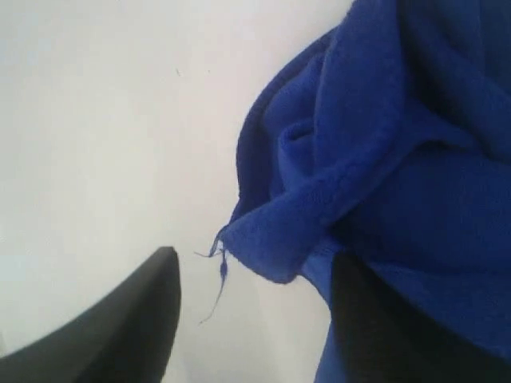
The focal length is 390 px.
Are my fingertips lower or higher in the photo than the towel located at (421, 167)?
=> Lower.
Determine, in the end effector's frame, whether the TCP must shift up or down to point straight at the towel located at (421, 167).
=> Up.
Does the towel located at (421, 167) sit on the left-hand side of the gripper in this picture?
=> Nope.
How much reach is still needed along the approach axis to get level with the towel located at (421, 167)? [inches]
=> 1.4 inches.
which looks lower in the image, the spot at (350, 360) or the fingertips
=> The spot at (350, 360).
